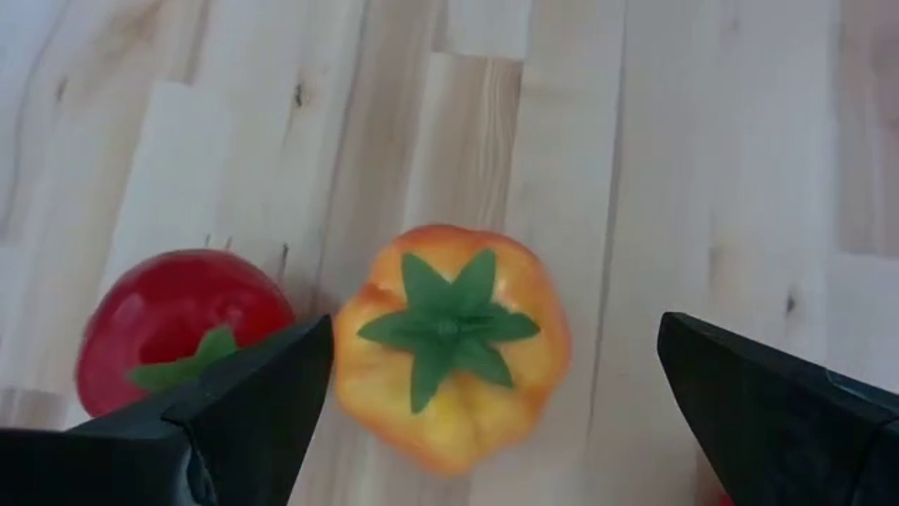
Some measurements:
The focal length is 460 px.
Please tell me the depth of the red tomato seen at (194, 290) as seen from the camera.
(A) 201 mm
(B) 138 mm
(B) 138 mm
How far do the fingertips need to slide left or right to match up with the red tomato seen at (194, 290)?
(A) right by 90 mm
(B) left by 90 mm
(B) left by 90 mm
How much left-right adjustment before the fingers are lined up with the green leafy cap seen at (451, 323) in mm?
Left by 11 mm
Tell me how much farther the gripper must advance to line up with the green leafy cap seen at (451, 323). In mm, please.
16 mm
